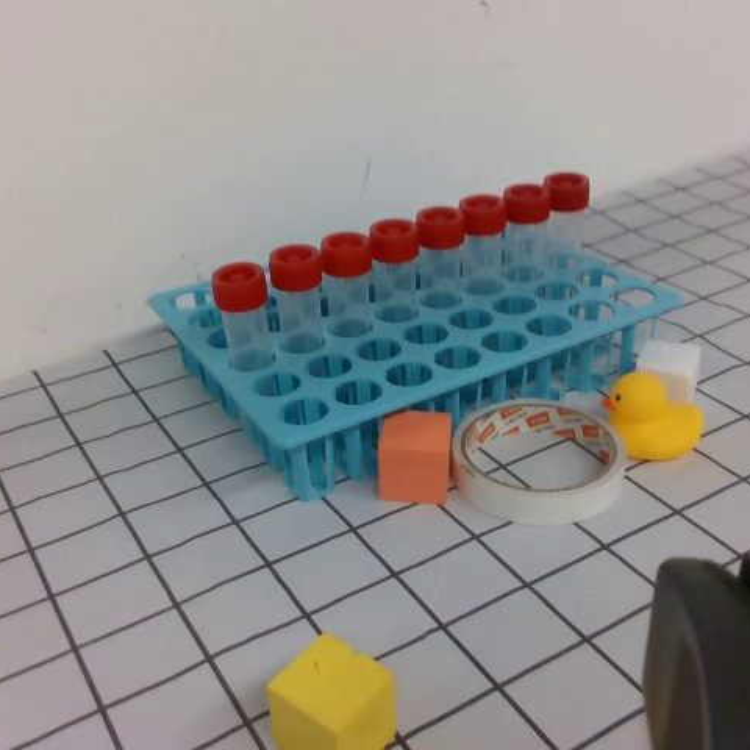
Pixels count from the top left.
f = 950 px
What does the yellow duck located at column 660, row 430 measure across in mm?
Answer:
36mm
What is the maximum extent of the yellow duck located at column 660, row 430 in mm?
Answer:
52mm
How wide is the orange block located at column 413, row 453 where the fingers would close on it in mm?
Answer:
36mm
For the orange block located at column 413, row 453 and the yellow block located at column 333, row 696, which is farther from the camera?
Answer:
the orange block
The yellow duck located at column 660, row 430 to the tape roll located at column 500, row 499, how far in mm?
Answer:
104mm
